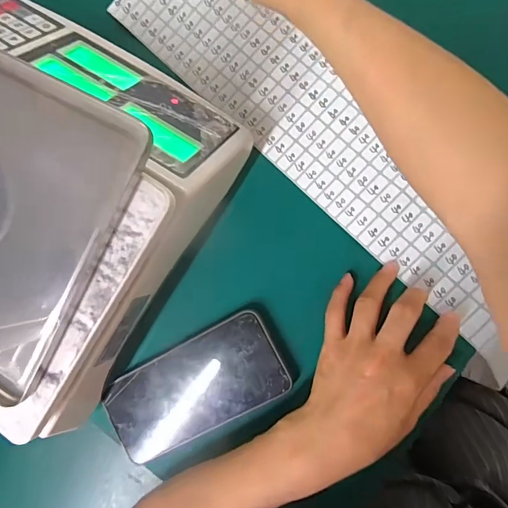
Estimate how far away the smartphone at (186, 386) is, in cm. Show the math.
Edges: (115, 431), (276, 346)
True size across the line of sight ≈ 15.8 cm
Size in pixels = √((276 - 115)² + (431 - 346)²) = 182 px
Focal length ≈ 390 px
Depth = focal length · true size / size in pixels = 390 · 15.8 / 182 = 33.9 cm
